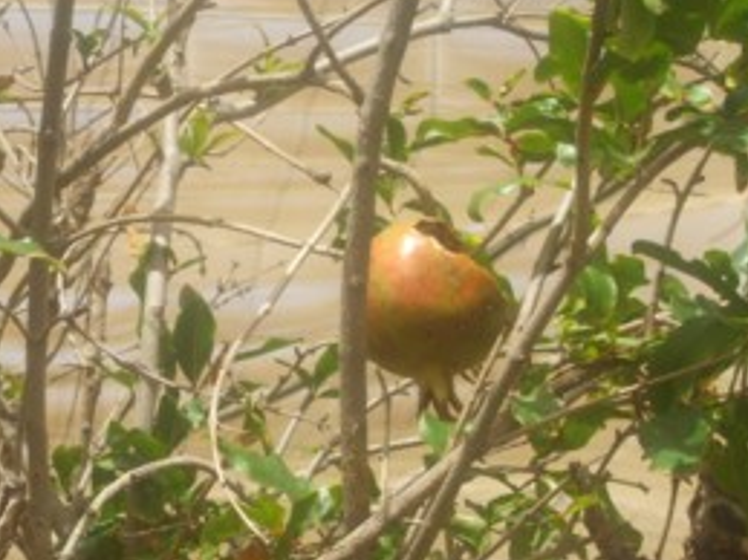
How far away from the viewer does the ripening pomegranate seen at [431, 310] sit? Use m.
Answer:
Approx. 1.544 m.
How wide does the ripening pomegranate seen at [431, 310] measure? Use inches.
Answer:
Approx. 2.5 in.
